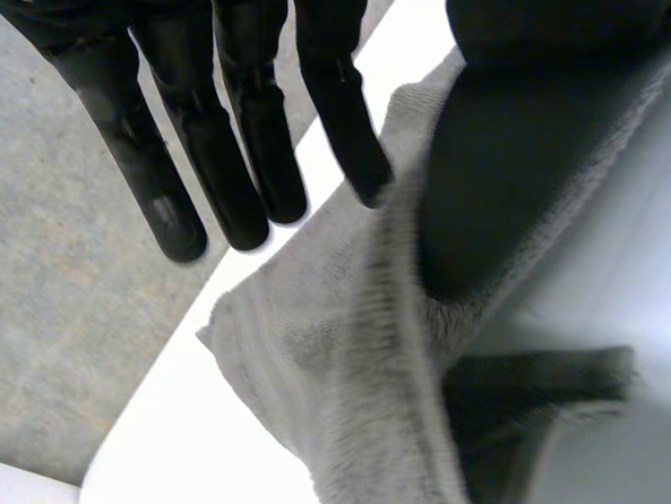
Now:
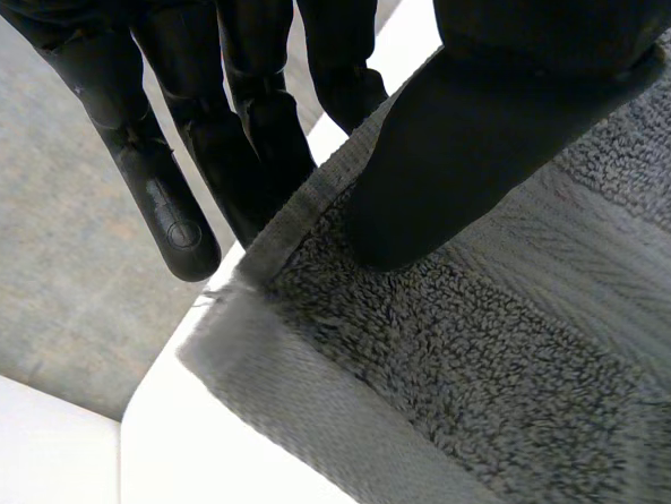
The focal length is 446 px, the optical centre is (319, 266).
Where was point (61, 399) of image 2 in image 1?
[13, 465]
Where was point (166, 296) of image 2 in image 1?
[131, 344]
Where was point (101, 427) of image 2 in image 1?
[58, 494]
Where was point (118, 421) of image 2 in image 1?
[77, 486]
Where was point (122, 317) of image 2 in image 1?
[82, 370]
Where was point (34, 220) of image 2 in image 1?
out of view
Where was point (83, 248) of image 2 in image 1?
[36, 297]
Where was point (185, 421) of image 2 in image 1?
[146, 494]
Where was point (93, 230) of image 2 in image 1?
[48, 277]
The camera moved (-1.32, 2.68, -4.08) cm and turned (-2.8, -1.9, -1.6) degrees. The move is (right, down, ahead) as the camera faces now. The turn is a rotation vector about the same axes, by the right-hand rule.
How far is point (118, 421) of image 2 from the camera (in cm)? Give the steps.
Match in image 1: (77, 486)
Lens distortion: small
Corrected for the turn = (77, 486) rotated by (2.8, 1.9, 1.6) degrees = (95, 450)
Parallax in y = 450 - 421 = 29 px
Pixels from centre = 450 - 266 = 184 px
Depth = (focal length * move down - pixels from centre * move ahead) / parallax = (446 * 2.68 - 184 * (-4.08)) / 29 = (1195.28 - (-750.72)) / 29 = 1946 / 29 = 67.1 cm
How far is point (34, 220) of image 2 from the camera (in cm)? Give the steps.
Match in image 1: out of view, so can't triangulate
Depth ~ 59.0 cm
